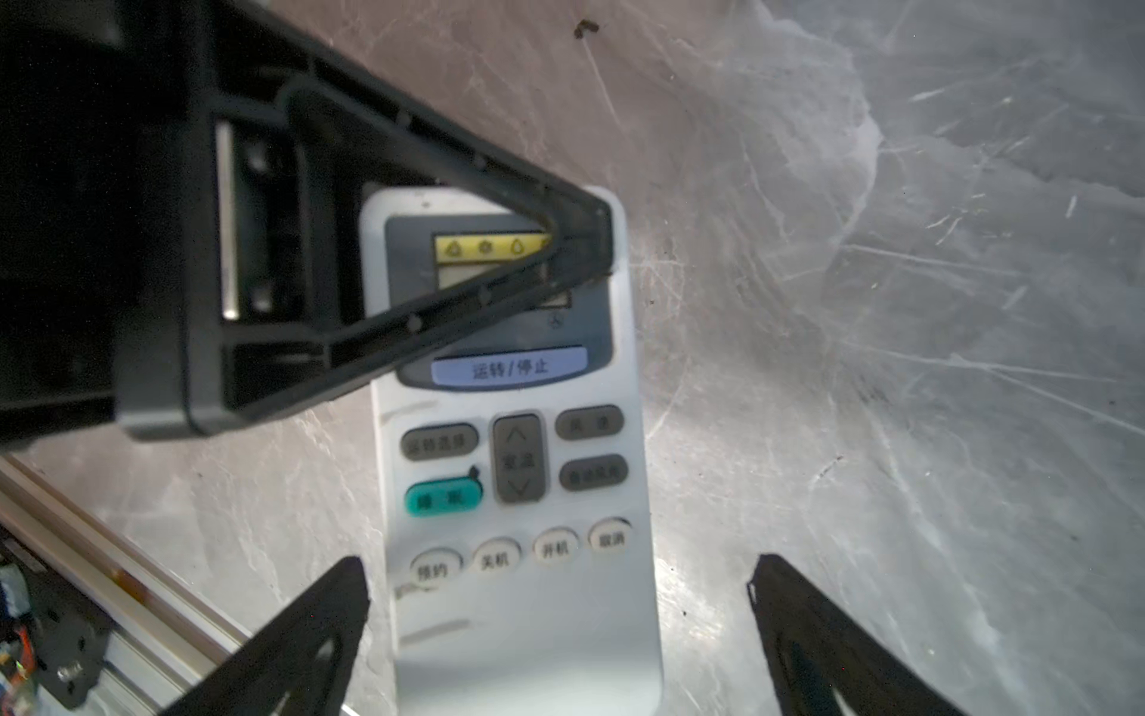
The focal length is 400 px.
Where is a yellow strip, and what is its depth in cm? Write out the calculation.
Pixel: (483, 248)
Endpoints: (435, 250), (543, 247)
Apparent size = sqrt((543 - 435)^2 + (250 - 247)^2) = 108 px
True size: about 2.4 cm
Distance = focal length * true size / apparent size = 400 * 2.4 / 108 = 8.9 cm
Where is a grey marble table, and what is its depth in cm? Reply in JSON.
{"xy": [868, 372], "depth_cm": 17.4}
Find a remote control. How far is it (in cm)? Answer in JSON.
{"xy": [514, 484], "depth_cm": 8.9}
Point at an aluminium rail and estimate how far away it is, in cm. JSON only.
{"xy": [124, 595], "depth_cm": 30.1}
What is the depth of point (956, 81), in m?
0.166
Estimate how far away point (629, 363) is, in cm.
9.5
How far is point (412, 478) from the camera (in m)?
0.086
